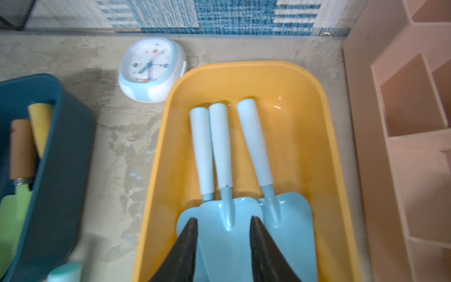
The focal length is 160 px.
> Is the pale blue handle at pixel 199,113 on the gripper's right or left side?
Left.
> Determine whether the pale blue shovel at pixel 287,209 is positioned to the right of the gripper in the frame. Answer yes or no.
Yes.
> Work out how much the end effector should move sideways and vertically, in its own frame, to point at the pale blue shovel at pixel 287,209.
Right by 2.7 inches and down by 2.0 inches.
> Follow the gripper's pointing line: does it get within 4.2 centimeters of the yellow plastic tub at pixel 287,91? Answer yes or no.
No.
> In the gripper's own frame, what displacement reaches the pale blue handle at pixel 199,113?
Left by 1.3 inches, up by 1.0 inches and forward by 5.3 inches.
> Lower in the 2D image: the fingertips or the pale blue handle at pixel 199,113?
The fingertips.
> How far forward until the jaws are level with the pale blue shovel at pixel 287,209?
About 2.3 inches.
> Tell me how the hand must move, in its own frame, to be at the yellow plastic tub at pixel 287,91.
Right by 3.1 inches, up by 2.0 inches and forward by 5.5 inches.
